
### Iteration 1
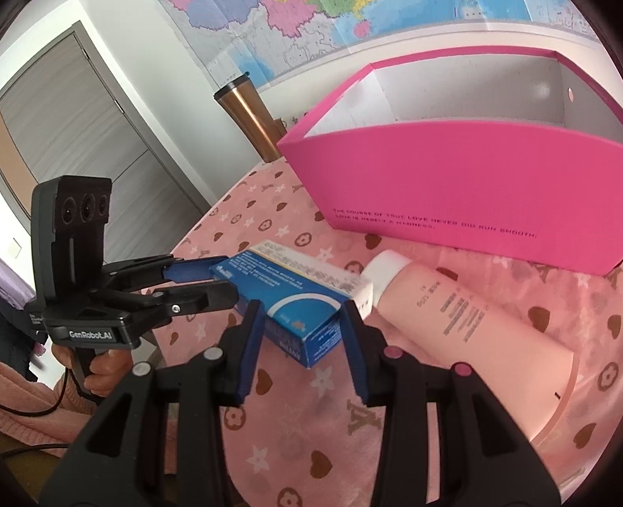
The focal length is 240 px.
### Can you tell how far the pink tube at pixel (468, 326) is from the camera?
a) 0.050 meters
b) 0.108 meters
b) 0.108 meters

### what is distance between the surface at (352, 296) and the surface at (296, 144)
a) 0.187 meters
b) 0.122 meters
b) 0.122 meters


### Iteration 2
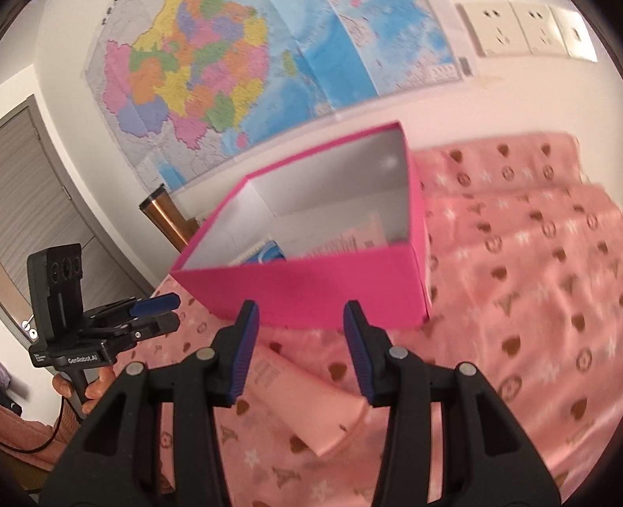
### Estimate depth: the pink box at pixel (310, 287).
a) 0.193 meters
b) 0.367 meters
a) 0.193 meters

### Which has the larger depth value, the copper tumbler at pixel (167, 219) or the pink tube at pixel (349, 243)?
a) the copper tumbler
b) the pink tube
a) the copper tumbler

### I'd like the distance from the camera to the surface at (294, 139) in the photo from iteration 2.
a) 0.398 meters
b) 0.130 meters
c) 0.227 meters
a) 0.398 meters

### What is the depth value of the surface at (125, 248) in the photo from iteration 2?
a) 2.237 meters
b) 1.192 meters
b) 1.192 meters

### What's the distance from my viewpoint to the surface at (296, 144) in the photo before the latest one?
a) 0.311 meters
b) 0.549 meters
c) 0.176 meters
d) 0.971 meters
c) 0.176 meters

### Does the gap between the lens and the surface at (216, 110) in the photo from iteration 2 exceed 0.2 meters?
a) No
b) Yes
b) Yes

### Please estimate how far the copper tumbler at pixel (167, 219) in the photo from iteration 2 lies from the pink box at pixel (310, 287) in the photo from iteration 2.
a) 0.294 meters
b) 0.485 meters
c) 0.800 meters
b) 0.485 meters

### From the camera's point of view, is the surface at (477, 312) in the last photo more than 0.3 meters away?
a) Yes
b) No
b) No

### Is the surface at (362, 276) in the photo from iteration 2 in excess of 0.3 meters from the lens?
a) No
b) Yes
a) No

